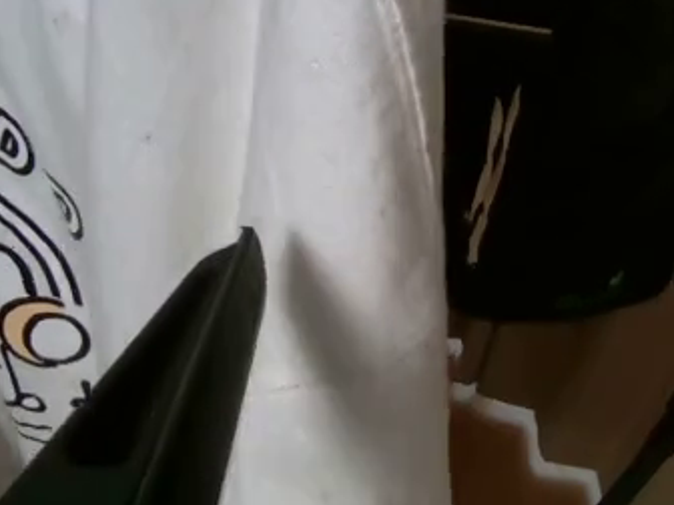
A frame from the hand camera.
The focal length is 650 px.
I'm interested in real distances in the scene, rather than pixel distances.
distance from pixel 474,357 to pixel 488,145: 30.6in
pixel 474,357 depth (from camera): 49.9in
pixel 578,295 to pixel 568,477 straight line: 24.9in
deeper object, pixel 578,295 vs pixel 668,105: pixel 578,295
distance pixel 668,105 to pixel 562,425: 34.6in
